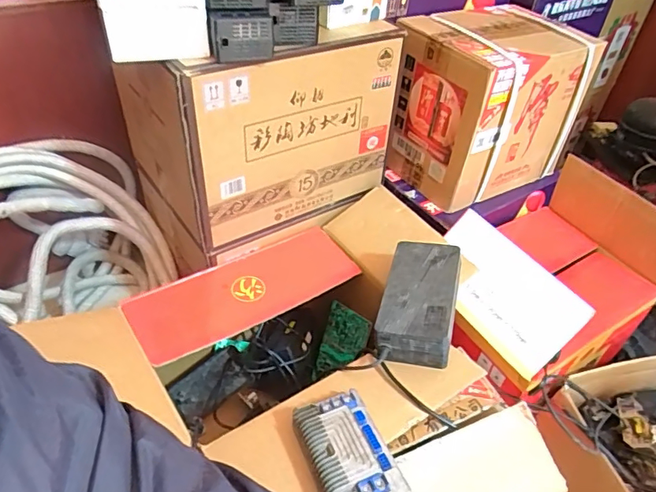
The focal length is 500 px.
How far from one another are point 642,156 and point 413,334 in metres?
0.993

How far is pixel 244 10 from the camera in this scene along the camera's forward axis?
2.069ft

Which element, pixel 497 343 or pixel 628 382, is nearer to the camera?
pixel 497 343

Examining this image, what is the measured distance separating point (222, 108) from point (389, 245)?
1.213 ft

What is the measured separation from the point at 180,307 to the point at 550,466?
1.887ft

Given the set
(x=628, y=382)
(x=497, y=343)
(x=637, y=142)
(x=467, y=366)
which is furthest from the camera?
(x=637, y=142)

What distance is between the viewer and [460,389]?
66.7 cm

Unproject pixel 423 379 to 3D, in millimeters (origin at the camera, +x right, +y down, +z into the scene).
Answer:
(133, 187, 685)

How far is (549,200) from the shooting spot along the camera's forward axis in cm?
100.8

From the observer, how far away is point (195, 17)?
2.020 ft

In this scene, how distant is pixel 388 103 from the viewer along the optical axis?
2.823 feet

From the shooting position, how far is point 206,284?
825 mm

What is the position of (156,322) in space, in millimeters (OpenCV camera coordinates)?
(-263, 118, 782)

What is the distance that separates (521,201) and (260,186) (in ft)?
1.732

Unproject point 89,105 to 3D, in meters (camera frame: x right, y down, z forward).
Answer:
(-0.467, -0.277, 1.005)

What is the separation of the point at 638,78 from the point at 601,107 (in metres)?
0.128

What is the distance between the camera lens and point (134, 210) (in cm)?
103.2

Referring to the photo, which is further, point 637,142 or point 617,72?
point 617,72

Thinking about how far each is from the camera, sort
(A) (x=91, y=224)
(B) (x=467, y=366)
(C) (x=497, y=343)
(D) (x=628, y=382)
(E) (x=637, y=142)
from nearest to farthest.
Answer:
(B) (x=467, y=366), (C) (x=497, y=343), (D) (x=628, y=382), (A) (x=91, y=224), (E) (x=637, y=142)

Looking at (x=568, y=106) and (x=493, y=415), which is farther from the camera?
(x=568, y=106)

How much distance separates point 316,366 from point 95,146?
63.4cm

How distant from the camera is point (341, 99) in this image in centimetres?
80.0

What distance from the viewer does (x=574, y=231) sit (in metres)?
0.965
